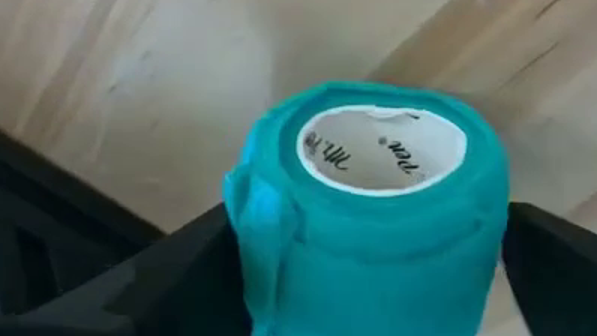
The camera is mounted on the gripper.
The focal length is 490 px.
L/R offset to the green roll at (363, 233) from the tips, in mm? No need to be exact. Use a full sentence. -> The lateral move that lines the hand up with the green roll at (363, 233) is 5 millimetres to the left.
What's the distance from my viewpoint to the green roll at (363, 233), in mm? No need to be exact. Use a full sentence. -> From where the picture was taken, the green roll at (363, 233) is about 74 millimetres away.
